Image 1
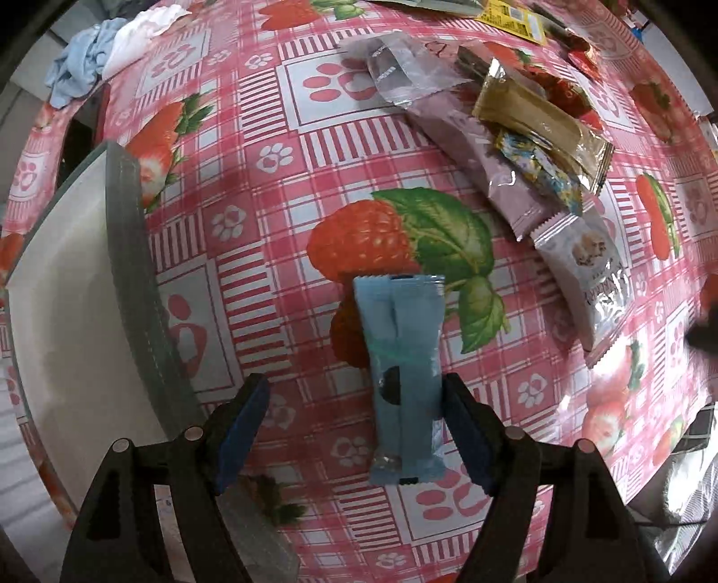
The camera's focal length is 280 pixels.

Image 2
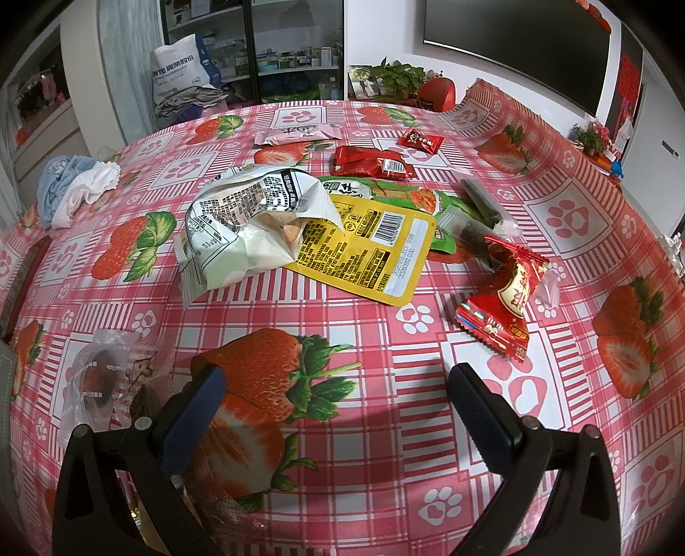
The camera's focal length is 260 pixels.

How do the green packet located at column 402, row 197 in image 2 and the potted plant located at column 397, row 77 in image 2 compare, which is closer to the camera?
The nearer to the camera, of the green packet located at column 402, row 197 in image 2 and the potted plant located at column 397, row 77 in image 2, is the green packet.
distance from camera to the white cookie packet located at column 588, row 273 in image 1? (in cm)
The white cookie packet located at column 588, row 273 in image 1 appears at a camera distance of 10.1 centimetres.
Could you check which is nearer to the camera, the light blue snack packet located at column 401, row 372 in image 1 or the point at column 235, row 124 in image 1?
Of the light blue snack packet located at column 401, row 372 in image 1 and the point at column 235, row 124 in image 1, the shallower in depth is the light blue snack packet located at column 401, row 372 in image 1.
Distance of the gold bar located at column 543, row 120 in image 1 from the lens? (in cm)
Measured from the camera, the gold bar located at column 543, row 120 in image 1 is 9.5 centimetres away.
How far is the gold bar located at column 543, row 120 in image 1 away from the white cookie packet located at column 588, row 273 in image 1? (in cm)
From the gold bar located at column 543, row 120 in image 1 to the white cookie packet located at column 588, row 273 in image 1 it is 8.4 centimetres.
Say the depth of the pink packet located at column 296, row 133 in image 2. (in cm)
The camera sees the pink packet located at column 296, row 133 in image 2 at a depth of 25.7 centimetres.
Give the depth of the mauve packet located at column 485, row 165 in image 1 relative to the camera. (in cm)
The image puts the mauve packet located at column 485, row 165 in image 1 at a depth of 11.0 centimetres.
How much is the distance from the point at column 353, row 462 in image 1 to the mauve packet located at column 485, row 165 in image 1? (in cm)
The direct distance between the point at column 353, row 462 in image 1 and the mauve packet located at column 485, row 165 in image 1 works out to 15.8 centimetres.
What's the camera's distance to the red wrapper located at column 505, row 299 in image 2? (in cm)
The red wrapper located at column 505, row 299 in image 2 lies at roughly 11.9 centimetres from the camera.
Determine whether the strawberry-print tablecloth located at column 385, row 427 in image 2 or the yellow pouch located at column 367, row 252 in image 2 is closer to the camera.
Looking at the strawberry-print tablecloth located at column 385, row 427 in image 2 and the yellow pouch located at column 367, row 252 in image 2, the camera sits closer to the strawberry-print tablecloth.
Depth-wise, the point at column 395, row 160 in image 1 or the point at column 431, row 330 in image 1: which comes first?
Between the point at column 395, row 160 in image 1 and the point at column 431, row 330 in image 1, the lens is nearest to the point at column 431, row 330 in image 1.
